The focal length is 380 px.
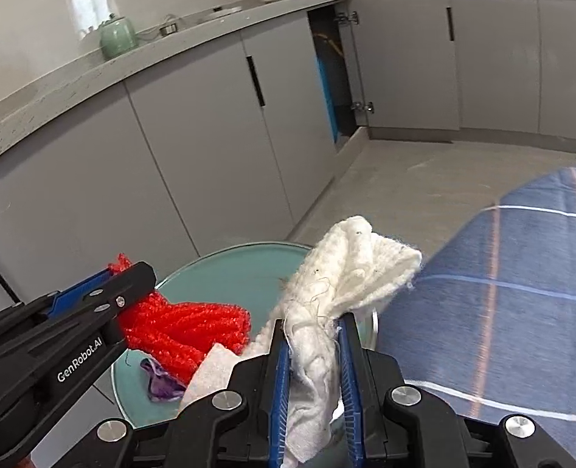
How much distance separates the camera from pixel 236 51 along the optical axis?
88.4 cm

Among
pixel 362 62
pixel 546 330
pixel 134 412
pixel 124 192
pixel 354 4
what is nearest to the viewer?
pixel 546 330

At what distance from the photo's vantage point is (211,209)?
2.971ft

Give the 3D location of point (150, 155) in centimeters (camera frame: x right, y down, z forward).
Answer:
(-28.1, -15.8, 71.9)

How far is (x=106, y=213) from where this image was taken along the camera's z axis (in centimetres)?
65.0

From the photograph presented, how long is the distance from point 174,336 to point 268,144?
95.9cm

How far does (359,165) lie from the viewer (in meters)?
1.667

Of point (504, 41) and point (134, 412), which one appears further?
point (504, 41)

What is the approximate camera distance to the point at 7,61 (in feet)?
2.640

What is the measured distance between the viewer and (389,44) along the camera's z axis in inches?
57.84

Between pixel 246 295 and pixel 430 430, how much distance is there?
34.3 cm

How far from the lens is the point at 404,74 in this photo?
5.025ft

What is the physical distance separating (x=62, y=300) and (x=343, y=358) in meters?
0.149

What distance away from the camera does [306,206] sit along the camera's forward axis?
4.369 ft

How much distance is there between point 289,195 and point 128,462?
3.863ft

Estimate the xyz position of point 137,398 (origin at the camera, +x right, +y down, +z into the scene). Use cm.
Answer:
(-12.8, 13.7, 27.7)

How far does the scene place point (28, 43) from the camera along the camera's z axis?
0.849 metres

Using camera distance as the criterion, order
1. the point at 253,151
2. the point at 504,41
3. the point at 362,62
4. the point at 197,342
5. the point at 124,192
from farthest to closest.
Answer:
the point at 362,62 → the point at 504,41 → the point at 253,151 → the point at 124,192 → the point at 197,342

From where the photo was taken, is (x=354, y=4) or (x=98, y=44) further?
(x=354, y=4)

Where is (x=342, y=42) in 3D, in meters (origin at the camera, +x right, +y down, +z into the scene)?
(0.242, -0.888, 1.573)

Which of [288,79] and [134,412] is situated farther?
[288,79]

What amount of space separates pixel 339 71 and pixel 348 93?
12.0cm

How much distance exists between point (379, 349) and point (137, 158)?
627mm
